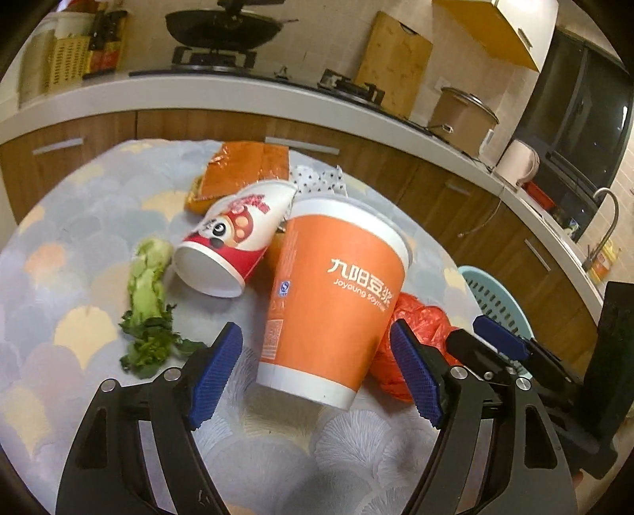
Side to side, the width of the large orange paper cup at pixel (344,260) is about three inches.
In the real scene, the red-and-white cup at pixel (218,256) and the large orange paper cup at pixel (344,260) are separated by three inches, point to point.
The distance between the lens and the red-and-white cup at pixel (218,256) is five inches.
